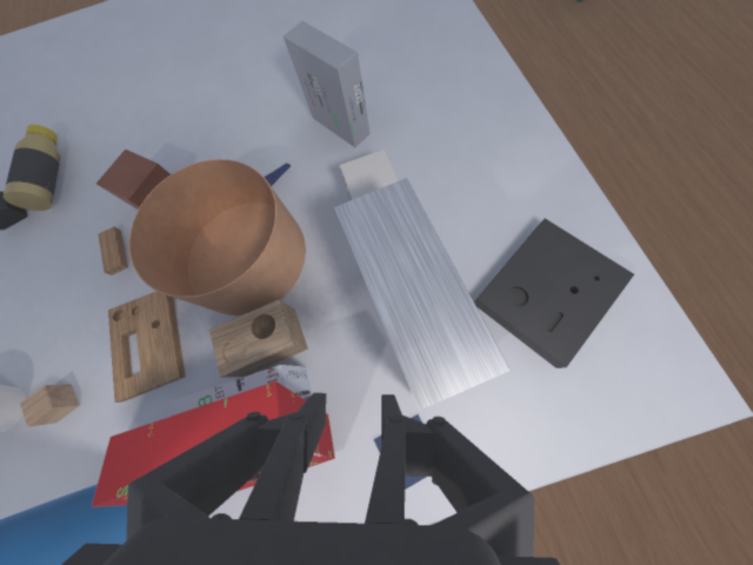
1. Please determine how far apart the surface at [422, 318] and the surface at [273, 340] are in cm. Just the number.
16.1
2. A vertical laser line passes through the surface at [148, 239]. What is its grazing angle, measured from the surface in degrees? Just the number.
0
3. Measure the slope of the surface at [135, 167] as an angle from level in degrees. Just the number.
0
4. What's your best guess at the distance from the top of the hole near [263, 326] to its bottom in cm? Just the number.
2.8
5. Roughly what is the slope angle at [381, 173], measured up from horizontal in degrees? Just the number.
0
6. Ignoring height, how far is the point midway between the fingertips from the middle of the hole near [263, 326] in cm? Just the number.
12.7
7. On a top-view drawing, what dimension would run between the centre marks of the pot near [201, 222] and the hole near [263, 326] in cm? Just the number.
10.8
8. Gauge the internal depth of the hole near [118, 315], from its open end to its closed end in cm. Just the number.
0.7
